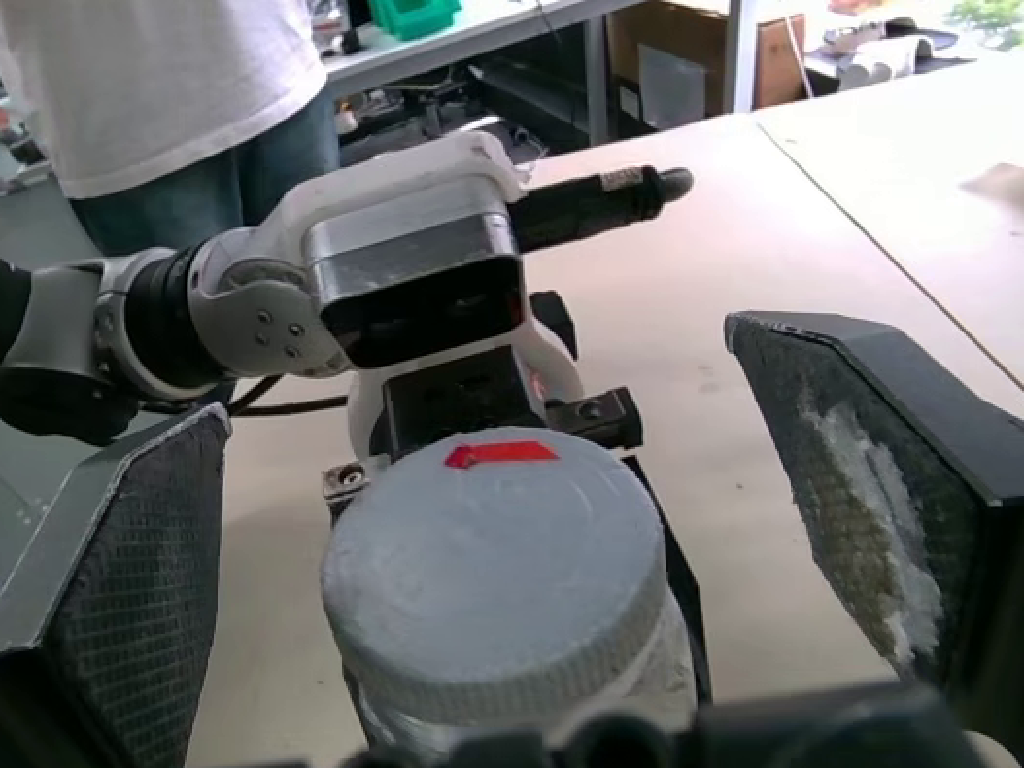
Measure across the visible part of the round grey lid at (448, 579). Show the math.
Actual span ≈ 4.1 cm
Endpoints: (322, 594), (662, 556)
Span in pixels = √((662 - 322)² + (594 - 556)²) = 342 px
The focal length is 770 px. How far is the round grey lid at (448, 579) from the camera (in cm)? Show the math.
Depth = focal length × actual span / span in pixels = 770 × 4.1 / 342 = 9.2 cm
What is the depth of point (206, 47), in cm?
88.9
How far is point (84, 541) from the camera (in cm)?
6.7
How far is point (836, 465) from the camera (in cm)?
7.8
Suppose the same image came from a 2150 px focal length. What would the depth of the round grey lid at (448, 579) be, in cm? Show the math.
Depth = focal length × actual span / span in pixels = 2150 × 4.1 / 342 = 25.8 cm
